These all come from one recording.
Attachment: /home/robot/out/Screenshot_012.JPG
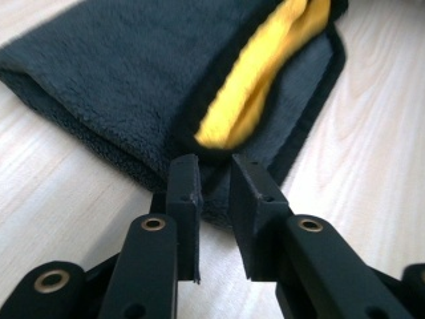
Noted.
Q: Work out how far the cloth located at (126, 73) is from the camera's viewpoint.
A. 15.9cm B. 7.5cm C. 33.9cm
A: A.
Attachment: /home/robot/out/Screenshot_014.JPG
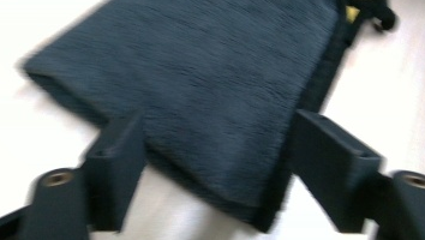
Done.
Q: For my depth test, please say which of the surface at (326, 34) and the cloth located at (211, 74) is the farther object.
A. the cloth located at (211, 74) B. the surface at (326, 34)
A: B.
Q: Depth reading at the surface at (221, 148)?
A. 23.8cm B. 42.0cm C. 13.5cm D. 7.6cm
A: C.
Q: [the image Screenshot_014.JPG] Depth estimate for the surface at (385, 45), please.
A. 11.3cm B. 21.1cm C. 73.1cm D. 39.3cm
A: B.
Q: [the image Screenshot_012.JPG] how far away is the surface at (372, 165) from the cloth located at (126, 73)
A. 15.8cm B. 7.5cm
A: A.
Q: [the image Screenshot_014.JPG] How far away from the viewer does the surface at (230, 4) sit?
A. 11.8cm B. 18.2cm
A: B.
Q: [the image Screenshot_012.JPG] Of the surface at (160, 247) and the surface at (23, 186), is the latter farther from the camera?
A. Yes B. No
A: A.
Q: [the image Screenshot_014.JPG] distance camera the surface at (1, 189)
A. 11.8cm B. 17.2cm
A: A.
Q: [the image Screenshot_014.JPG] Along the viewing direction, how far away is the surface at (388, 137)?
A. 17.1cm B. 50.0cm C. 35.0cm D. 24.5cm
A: A.
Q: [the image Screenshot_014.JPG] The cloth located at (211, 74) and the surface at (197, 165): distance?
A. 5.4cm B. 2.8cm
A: A.
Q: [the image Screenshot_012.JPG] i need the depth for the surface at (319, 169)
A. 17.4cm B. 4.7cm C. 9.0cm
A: A.
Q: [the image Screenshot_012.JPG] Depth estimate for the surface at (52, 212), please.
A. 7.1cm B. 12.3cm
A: B.
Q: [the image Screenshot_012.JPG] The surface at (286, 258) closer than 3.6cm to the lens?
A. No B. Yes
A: A.
